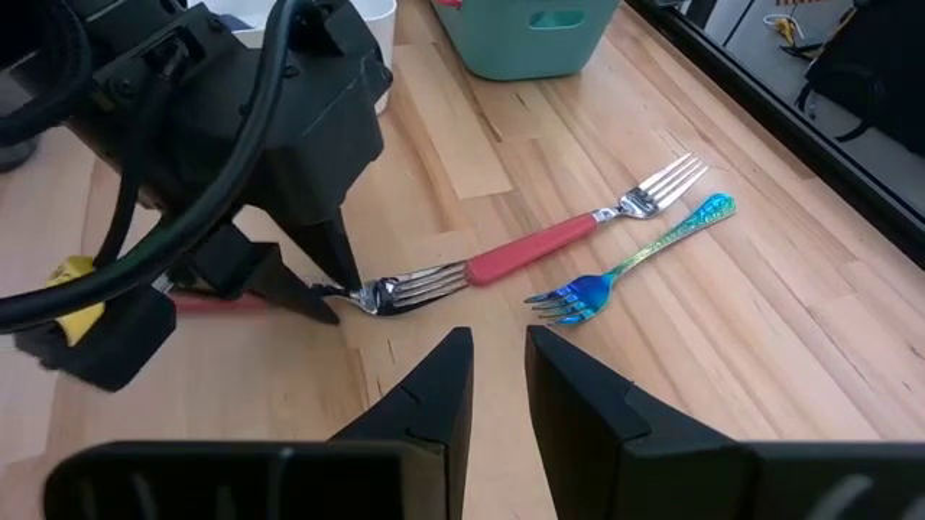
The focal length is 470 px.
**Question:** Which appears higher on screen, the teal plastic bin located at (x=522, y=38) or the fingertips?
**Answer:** the teal plastic bin located at (x=522, y=38)

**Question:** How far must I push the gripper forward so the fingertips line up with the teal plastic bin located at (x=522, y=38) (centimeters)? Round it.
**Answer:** 32 centimeters

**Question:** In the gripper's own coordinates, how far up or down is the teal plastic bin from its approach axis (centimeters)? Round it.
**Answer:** up: 9 centimeters

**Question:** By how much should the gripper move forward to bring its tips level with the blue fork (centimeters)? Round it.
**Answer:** 15 centimeters

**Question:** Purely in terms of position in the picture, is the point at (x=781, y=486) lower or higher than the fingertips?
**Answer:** lower

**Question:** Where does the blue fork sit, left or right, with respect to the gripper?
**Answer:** right

